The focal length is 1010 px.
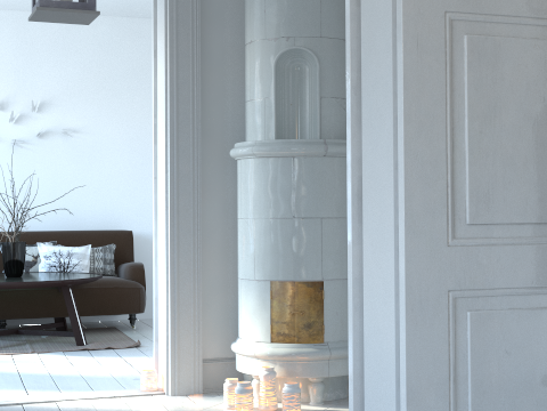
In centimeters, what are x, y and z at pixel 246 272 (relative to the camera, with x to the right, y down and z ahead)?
(-14, 35, 527)

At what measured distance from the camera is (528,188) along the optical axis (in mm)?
2647

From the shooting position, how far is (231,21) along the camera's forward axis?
5.64 metres

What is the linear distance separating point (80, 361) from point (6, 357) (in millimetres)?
592

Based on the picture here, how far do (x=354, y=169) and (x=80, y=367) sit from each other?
13.5 ft

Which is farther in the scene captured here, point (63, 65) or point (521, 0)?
point (63, 65)

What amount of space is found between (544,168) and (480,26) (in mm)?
413

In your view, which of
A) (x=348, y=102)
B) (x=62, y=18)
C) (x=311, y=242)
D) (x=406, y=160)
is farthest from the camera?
(x=311, y=242)

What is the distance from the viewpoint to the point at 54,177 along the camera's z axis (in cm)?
926

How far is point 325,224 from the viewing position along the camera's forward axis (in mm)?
5117

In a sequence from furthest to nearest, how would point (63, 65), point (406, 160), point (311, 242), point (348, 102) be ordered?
point (63, 65) → point (311, 242) → point (348, 102) → point (406, 160)

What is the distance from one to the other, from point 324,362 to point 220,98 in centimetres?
157

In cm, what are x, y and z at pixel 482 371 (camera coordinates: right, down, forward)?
(54, 43, 260)

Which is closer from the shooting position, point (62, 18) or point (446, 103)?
point (446, 103)

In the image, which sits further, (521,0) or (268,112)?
(268,112)

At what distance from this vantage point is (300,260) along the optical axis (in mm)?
5104

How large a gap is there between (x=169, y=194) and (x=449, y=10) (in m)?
3.10

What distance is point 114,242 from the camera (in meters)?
9.15

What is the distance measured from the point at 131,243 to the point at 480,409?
687 centimetres

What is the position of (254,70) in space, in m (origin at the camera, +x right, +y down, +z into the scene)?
(-0.10, -0.71, 5.30)

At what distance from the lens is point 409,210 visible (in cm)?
254

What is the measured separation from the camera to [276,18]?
5205mm

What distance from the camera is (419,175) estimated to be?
8.38ft
